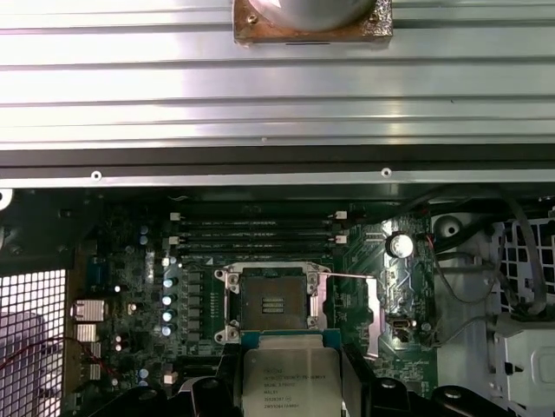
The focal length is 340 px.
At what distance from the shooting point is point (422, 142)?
335 millimetres

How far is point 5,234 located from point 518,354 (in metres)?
0.312

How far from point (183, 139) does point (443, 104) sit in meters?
0.261

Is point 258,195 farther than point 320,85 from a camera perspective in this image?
No

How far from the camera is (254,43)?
0.346m

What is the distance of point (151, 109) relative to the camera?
0.342m

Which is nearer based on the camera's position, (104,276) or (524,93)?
(104,276)

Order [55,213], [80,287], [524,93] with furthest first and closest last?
[524,93] > [80,287] > [55,213]

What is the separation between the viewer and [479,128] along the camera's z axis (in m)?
0.336

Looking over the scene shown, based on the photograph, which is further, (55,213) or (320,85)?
(320,85)

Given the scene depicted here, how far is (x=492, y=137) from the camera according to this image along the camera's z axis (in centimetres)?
33.4

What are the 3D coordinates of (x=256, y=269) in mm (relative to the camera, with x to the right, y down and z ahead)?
(-19, 50, 304)

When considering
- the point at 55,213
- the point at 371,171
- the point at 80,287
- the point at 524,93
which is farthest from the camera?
the point at 524,93

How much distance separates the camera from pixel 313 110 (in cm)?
34.0

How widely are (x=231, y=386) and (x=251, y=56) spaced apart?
0.319m

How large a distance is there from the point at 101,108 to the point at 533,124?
0.432 metres

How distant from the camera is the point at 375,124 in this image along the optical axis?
1.110 ft

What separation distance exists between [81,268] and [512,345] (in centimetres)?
32.6

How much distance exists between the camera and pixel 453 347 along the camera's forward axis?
312 millimetres

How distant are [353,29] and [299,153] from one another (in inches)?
9.47

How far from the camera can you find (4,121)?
0.344m

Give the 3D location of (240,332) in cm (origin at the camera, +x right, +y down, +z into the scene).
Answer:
(-3.3, 10.4, 29.8)

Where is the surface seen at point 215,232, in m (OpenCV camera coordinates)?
(-0.056, 0.018, 0.307)
